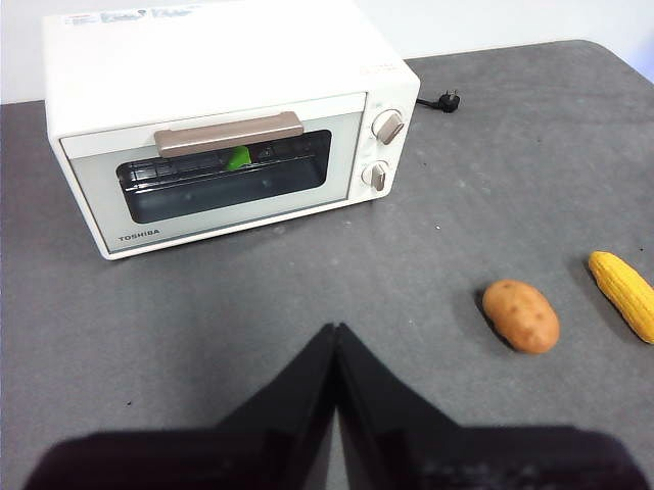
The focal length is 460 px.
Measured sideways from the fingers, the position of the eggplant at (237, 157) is 10.4 centimetres left.
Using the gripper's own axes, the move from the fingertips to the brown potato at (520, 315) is 20.1 centimetres right, 17.8 centimetres down and 34.2 centimetres forward.
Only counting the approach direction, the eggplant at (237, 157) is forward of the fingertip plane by 38.8 centimetres.
